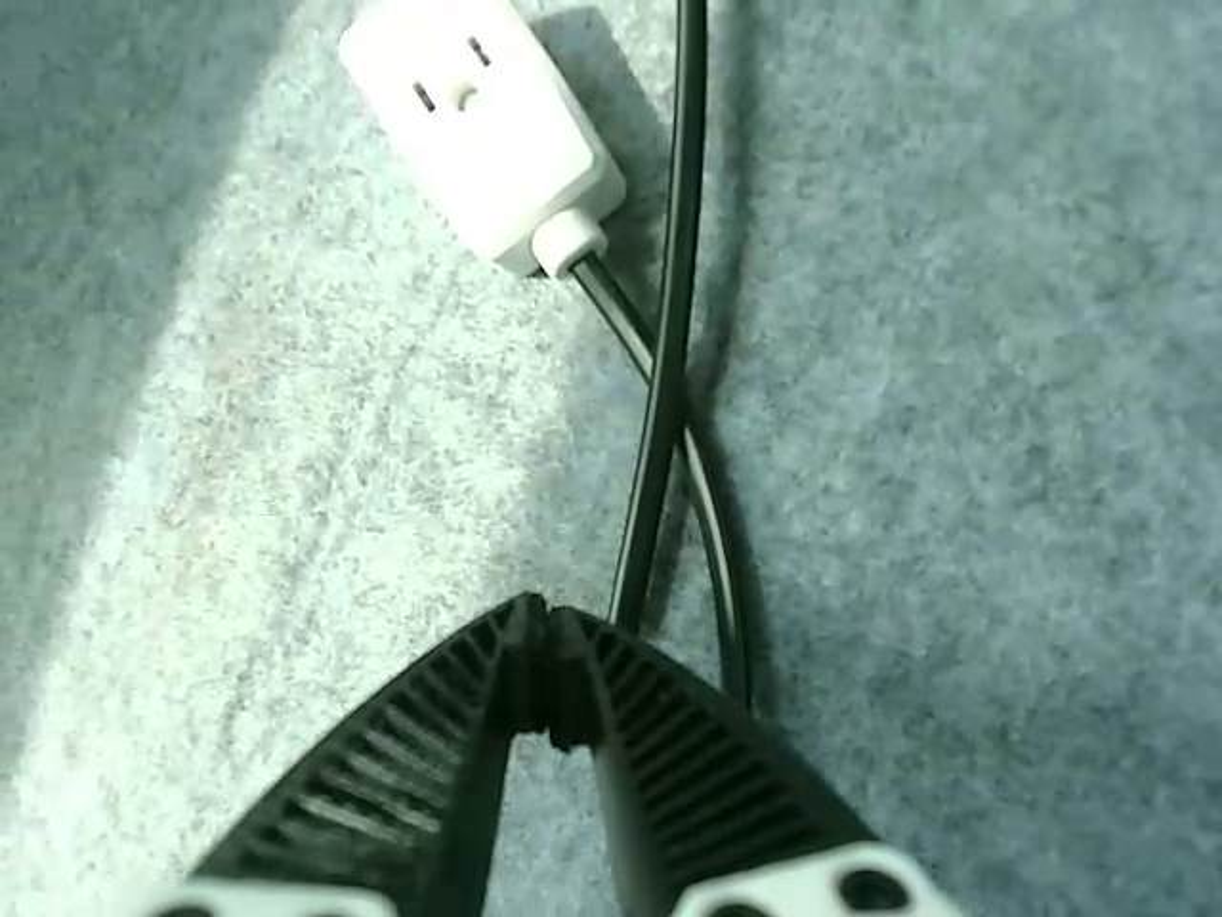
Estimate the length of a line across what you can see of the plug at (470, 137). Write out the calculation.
Physical span ~ 3.1 cm
Edge pixels: (411, 175), (564, 79)
Span in the image = sqrt((564 - 411)**2 + (175 - 79)**2) = 181 px
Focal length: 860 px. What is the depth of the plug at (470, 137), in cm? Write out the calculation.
Distance from the camera = focal length * physical span / span in the image = 860 * 3.1 / 181 = 14.7 cm
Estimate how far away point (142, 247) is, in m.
0.21
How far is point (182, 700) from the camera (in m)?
0.18
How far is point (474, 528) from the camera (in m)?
0.16
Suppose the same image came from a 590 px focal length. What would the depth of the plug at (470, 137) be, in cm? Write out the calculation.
Distance from the camera = focal length * physical span / span in the image = 590 * 3.1 / 181 = 10.1 cm
